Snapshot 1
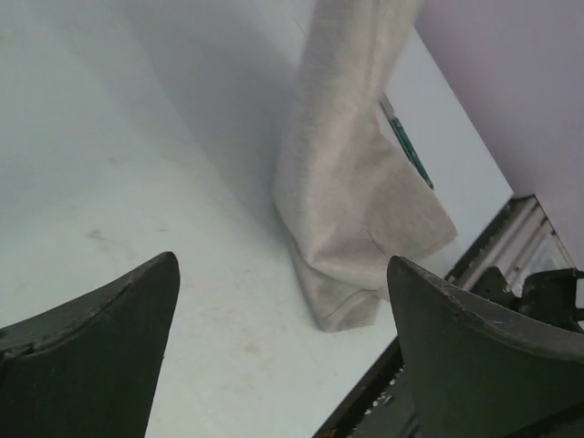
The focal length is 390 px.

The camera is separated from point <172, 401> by 31.9 centimetres.
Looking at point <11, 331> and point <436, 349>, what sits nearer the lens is point <11, 331>.
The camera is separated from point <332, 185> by 33.0 centimetres.
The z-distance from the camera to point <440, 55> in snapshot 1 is 69.7 centimetres.
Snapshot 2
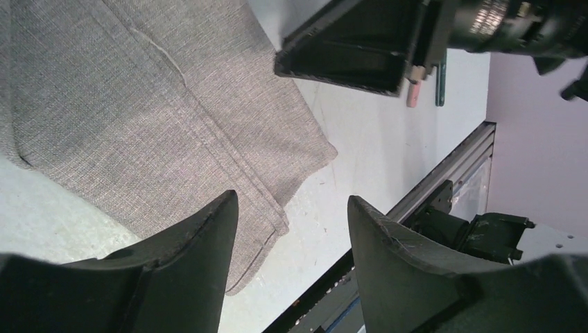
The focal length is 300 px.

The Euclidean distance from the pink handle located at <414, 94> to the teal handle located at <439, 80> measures 6.4 centimetres.
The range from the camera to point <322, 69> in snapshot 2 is 18.8 centimetres.
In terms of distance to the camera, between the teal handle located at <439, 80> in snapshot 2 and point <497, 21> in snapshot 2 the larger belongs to the teal handle located at <439, 80> in snapshot 2.
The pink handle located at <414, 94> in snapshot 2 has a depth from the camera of 39.0 centimetres.
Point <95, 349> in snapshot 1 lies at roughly 8.5 centimetres from the camera.
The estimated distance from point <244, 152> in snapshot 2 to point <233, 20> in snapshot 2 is 9.7 centimetres.
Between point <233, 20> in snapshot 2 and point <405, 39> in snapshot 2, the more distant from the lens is point <233, 20> in snapshot 2.
